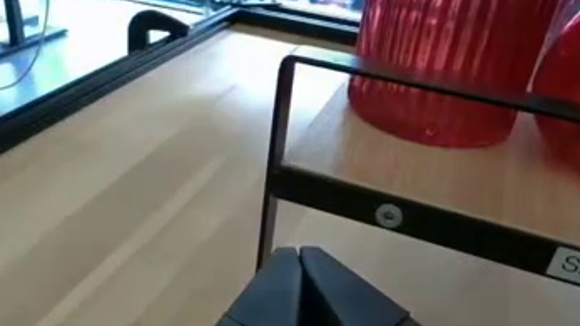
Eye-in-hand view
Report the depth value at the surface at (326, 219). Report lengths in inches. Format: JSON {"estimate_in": 15.4}
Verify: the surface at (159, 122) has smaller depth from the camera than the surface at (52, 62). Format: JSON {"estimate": true}
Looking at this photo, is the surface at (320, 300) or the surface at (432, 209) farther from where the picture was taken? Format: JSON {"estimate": "surface at (432, 209)"}
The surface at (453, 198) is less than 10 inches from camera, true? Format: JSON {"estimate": true}
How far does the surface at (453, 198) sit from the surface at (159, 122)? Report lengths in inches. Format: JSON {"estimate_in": 14.8}
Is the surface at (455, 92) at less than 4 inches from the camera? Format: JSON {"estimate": false}
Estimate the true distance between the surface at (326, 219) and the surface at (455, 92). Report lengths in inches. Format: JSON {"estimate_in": 9.1}
